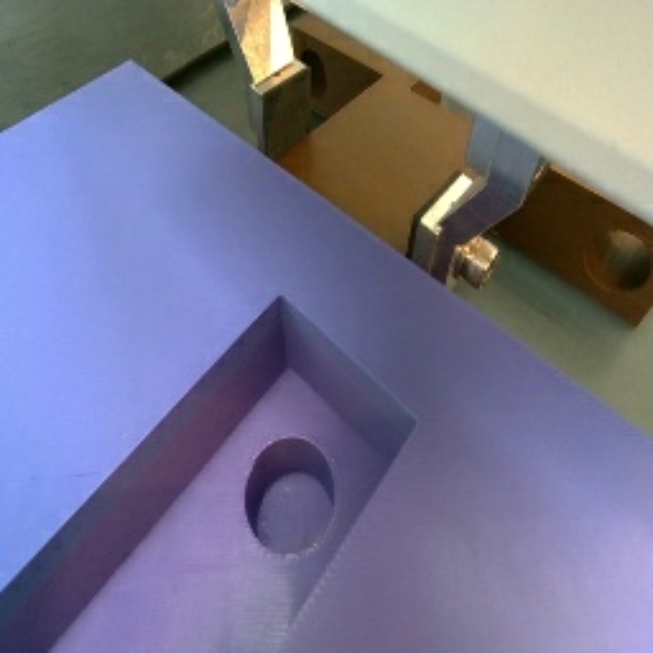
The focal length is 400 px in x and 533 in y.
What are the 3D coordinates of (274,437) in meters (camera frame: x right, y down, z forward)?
(-0.010, 0.018, 0.090)

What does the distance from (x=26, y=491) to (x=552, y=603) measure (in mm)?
81

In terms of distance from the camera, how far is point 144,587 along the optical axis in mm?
76

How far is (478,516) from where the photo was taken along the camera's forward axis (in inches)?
2.36

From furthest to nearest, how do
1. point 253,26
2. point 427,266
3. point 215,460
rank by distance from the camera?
point 253,26 → point 427,266 → point 215,460

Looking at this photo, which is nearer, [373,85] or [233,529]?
[233,529]

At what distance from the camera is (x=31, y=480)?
0.215 ft

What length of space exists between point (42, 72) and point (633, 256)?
0.909ft

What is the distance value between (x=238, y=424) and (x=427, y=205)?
7.2cm

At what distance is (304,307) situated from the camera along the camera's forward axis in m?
0.081

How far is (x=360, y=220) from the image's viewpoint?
0.144 m

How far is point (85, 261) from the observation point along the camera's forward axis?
0.090 metres

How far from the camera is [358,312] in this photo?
80 millimetres

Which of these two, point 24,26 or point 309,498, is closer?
point 309,498

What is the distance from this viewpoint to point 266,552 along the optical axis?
0.257 ft

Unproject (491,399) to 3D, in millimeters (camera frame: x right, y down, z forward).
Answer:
(30, 9, 69)

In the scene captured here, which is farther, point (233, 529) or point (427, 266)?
point (427, 266)

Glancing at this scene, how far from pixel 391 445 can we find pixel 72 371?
63 mm

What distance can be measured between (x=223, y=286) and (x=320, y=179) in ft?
0.270

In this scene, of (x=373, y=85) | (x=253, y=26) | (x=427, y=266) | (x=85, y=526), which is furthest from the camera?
(x=373, y=85)

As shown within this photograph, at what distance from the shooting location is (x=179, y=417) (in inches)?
2.90

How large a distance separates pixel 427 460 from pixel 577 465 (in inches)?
0.94

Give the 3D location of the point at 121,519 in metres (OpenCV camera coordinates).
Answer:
(-0.036, 0.026, 0.072)
